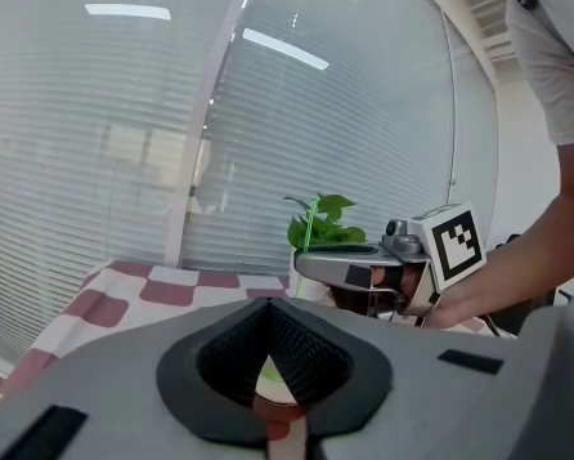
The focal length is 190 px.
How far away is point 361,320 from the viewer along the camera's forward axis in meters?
0.081

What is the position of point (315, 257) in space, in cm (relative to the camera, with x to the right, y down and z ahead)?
(2.9, 2.7, 19.3)

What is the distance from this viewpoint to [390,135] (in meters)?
0.569

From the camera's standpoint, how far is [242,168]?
0.425 meters

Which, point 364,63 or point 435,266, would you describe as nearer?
point 435,266

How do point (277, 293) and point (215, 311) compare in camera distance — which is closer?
point (215, 311)

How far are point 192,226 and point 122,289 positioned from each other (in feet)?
0.663

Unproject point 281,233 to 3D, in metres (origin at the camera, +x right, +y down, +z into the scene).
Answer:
(-0.015, 0.010, 0.509)

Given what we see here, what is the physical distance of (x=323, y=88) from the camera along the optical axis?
1.461 feet

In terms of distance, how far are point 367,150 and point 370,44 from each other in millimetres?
389

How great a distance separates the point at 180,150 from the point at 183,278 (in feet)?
0.893

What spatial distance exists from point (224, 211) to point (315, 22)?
2.026 ft

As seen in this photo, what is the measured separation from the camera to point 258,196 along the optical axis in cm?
45.7

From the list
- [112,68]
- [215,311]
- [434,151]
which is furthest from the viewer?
[434,151]

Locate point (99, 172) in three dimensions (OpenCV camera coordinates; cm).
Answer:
(-40.7, -11.4, 29.9)

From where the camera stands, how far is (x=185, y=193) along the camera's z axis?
379 mm

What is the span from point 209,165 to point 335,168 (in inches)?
13.14

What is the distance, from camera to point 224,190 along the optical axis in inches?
16.65

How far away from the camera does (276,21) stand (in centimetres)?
34.5

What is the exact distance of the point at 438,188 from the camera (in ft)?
2.420

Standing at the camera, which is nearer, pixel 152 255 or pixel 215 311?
pixel 215 311

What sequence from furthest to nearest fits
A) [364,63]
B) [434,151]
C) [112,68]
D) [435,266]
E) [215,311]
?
[434,151], [364,63], [112,68], [435,266], [215,311]

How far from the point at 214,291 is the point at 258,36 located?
0.607 m
